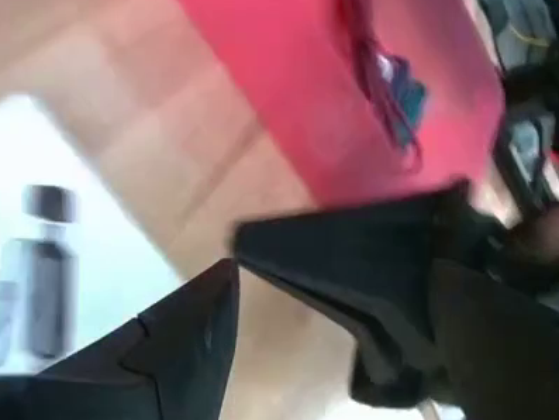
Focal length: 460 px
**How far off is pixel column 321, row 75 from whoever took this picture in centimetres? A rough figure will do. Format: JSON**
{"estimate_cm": 22}

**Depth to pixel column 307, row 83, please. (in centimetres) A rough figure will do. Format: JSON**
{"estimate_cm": 22}

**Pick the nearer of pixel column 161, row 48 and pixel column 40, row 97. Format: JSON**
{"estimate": "pixel column 40, row 97"}

